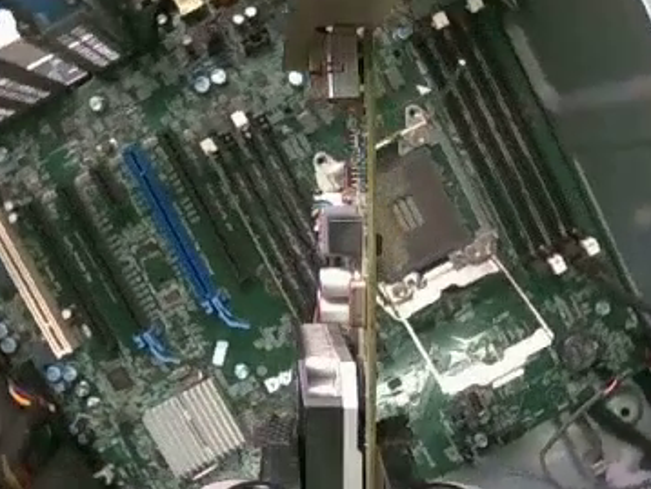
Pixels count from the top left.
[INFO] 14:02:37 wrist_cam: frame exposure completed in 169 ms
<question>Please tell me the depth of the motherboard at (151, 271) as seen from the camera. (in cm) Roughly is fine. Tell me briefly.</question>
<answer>39cm from the camera.</answer>
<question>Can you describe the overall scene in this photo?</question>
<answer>The camera looks down into an open computer case with a circuit board full of slots, sockets and small components. Another board, seen edge-on, stands in the middle of the view, with cables and parts of the case around the edges.</answer>
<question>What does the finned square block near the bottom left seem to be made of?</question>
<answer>Silver-coloured metal</answer>
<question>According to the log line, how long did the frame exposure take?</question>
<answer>169 ms</answer>
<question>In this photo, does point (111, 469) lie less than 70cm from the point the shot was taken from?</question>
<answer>Yes.</answer>
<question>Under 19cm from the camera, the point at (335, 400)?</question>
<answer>Yes.</answer>
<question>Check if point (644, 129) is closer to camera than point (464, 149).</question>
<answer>Yes.</answer>
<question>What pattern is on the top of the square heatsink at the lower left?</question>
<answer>Rows of parallel ridges</answer>
